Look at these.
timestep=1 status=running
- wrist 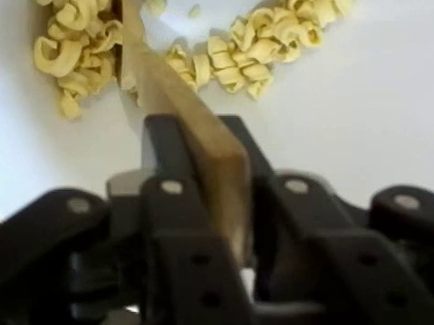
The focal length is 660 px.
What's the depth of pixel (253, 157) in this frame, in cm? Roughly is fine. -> In this image, the depth of pixel (253, 157) is roughly 15 centimetres.
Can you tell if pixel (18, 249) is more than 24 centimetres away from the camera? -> no
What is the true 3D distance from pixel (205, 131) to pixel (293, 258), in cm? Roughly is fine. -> Going straight from pixel (205, 131) to pixel (293, 258) covers 5 centimetres.
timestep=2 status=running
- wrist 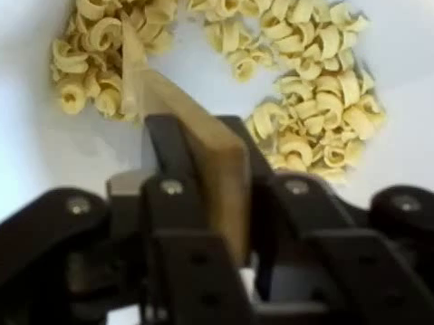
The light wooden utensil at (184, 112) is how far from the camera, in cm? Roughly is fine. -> The camera is separated from the light wooden utensil at (184, 112) by 17 centimetres.
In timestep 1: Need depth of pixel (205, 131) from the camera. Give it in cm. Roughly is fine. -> The camera sees pixel (205, 131) at a depth of 16 centimetres.
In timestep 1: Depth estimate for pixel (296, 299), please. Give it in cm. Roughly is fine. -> The distance between the lens and pixel (296, 299) is 12 centimetres.
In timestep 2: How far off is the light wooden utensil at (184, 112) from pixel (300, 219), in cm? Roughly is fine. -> Between pixel (300, 219) and the light wooden utensil at (184, 112), the distance is 5 centimetres.
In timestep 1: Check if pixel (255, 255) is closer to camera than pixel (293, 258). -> no
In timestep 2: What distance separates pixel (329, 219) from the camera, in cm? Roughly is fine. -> The image puts pixel (329, 219) at a depth of 13 centimetres.
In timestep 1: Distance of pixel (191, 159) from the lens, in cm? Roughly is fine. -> The distance between the lens and pixel (191, 159) is 15 centimetres.
